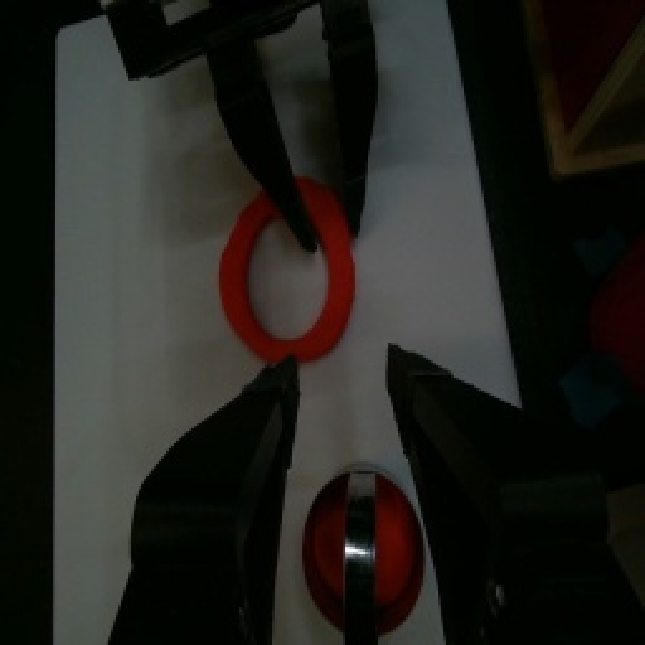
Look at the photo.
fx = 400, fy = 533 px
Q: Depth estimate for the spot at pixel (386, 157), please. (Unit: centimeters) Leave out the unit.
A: 23.0
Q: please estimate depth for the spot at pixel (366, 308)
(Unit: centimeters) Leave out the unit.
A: 21.8
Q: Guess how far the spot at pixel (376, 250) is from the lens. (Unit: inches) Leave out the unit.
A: 8.8
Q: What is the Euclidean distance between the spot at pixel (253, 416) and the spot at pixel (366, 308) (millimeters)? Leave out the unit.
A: 130
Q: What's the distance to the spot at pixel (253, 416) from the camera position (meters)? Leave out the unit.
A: 0.097
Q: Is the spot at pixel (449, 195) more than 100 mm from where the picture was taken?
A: yes
